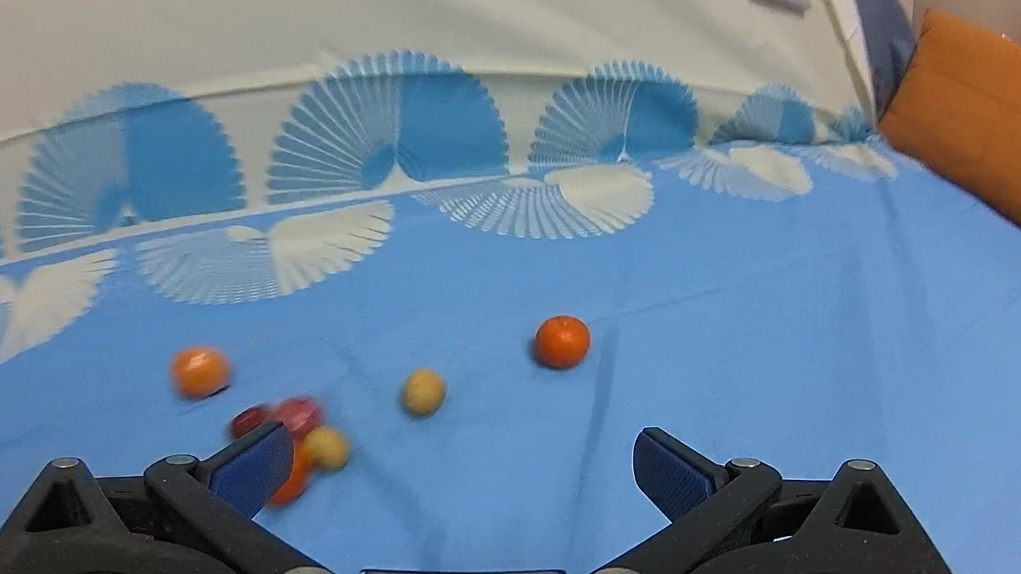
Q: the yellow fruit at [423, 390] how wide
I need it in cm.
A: 2.6 centimetres
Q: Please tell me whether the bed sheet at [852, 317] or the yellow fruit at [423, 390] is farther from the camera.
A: the bed sheet
